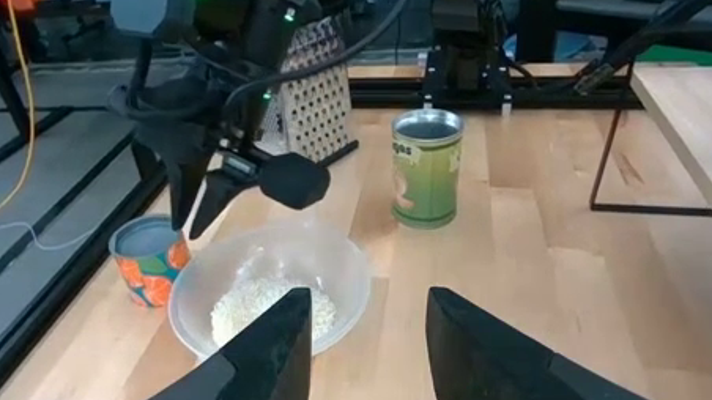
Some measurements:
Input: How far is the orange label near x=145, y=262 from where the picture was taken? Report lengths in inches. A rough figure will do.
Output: It's about 16 inches away.
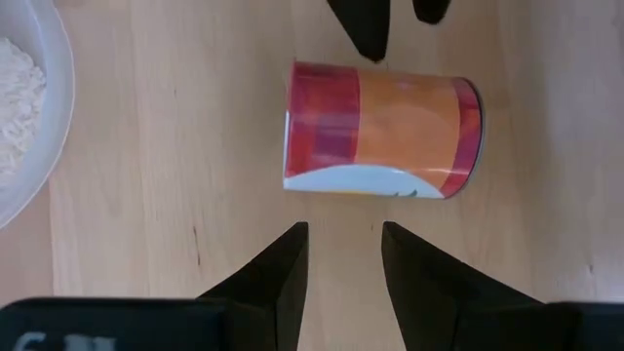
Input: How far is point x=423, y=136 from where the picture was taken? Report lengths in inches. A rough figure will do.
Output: It's about 5 inches away.
